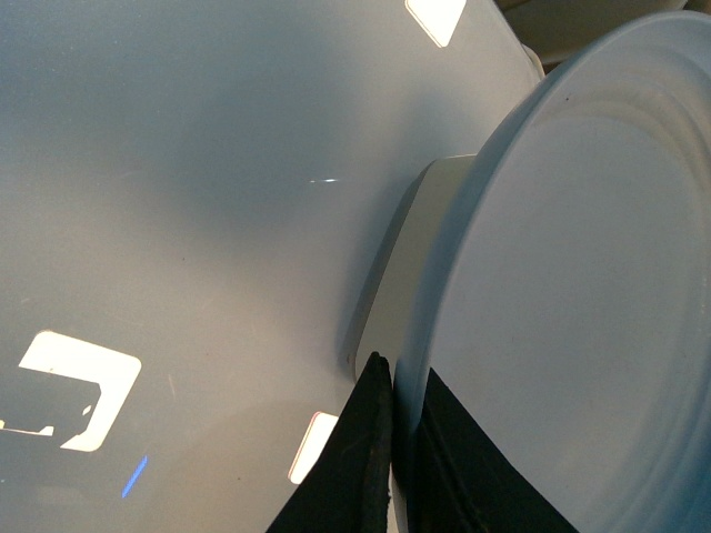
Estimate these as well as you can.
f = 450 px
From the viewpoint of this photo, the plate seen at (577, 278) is 14.4 centimeters away.
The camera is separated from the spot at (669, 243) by 16.8 centimeters.
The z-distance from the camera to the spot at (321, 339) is 39.5 centimeters.
